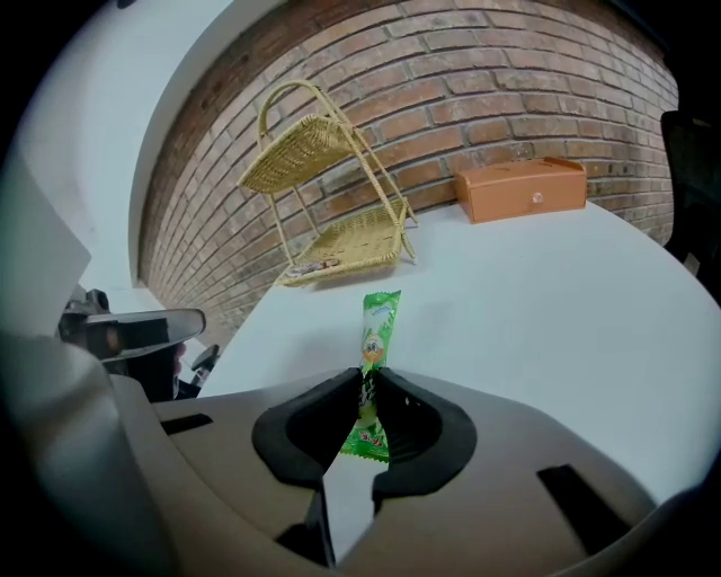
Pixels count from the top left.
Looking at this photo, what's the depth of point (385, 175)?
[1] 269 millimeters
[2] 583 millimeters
1
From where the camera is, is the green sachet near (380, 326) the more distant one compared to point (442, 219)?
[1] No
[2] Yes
1
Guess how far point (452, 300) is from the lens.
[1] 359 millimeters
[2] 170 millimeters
2
